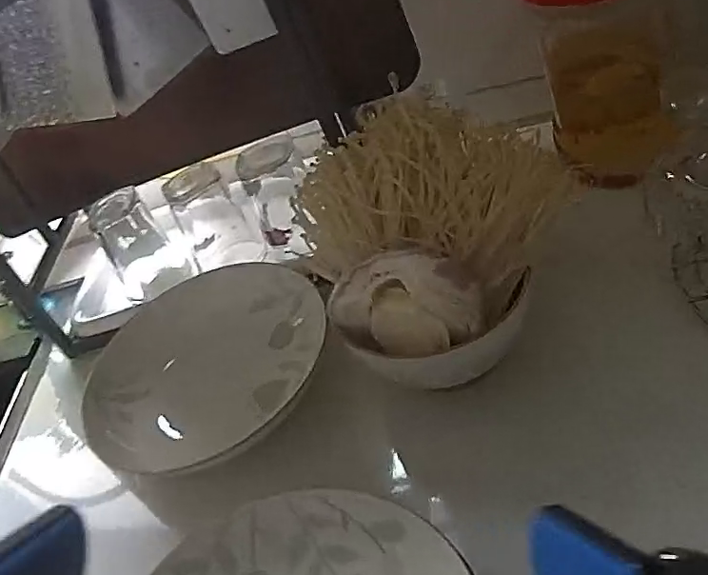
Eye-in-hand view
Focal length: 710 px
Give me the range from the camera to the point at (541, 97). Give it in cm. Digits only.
57.6
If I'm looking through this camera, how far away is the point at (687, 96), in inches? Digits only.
12.8
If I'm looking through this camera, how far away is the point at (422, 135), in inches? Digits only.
15.8
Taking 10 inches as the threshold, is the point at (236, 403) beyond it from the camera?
Yes
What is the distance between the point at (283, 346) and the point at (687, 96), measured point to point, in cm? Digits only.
30.4
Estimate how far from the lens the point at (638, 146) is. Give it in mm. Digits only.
489
